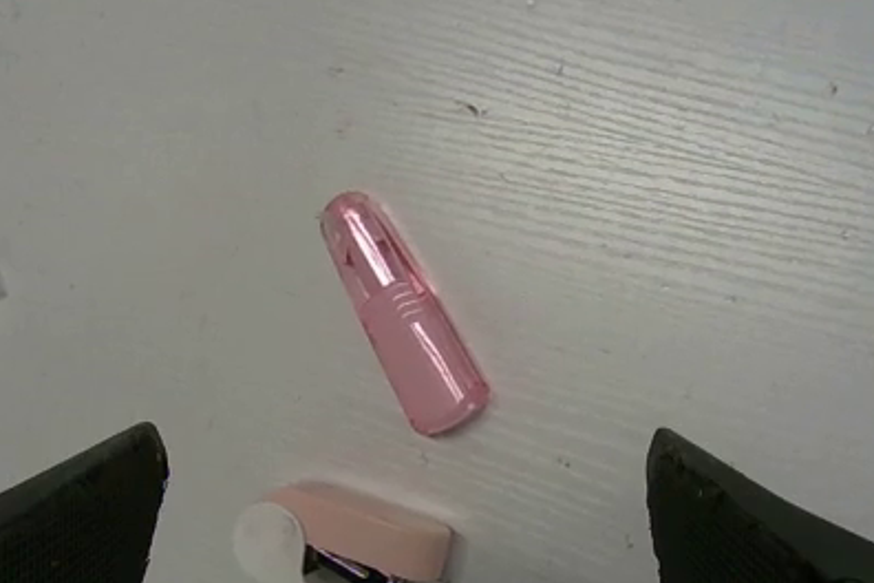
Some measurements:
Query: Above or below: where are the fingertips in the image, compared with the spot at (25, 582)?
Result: Above
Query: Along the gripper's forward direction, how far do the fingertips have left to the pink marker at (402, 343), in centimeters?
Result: 9.5 centimeters
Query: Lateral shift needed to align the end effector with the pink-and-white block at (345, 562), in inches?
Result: Left 0.9 inches
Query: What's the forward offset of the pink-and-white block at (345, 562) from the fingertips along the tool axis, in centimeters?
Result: 3.9 centimeters
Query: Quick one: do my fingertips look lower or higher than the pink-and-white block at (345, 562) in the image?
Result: Higher
